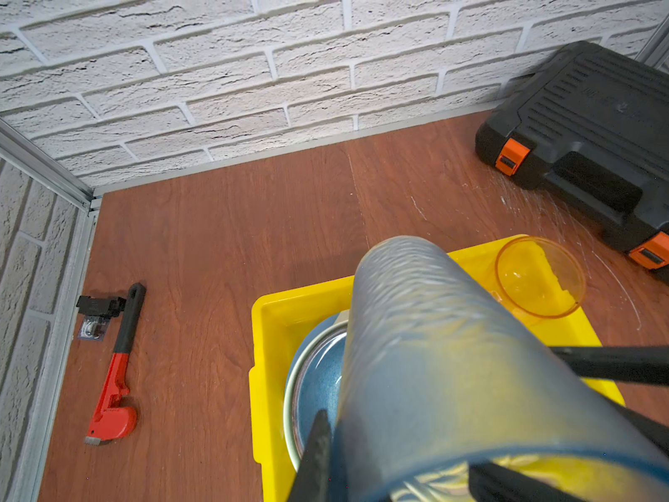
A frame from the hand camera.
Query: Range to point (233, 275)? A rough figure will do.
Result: 49 cm
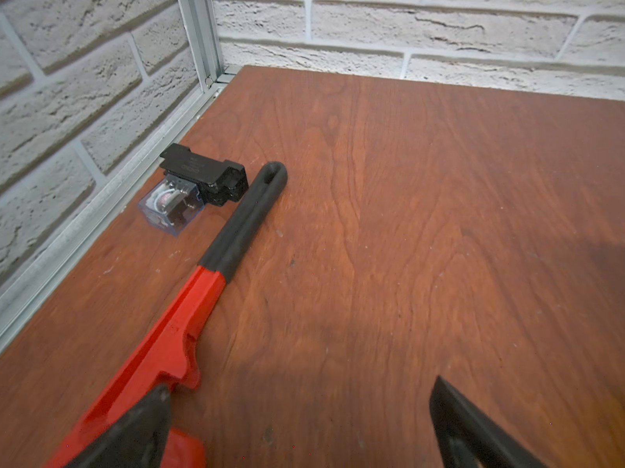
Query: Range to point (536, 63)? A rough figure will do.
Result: 36 cm
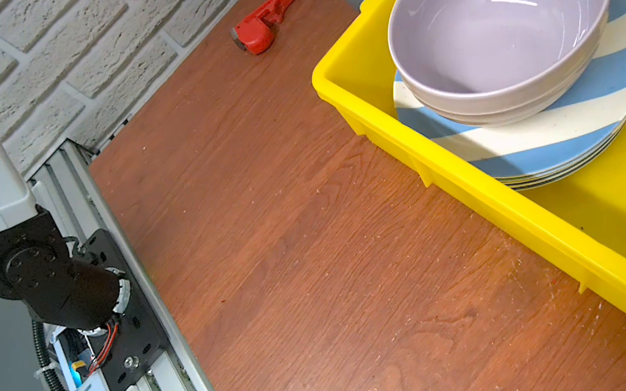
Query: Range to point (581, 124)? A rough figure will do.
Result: 27 cm
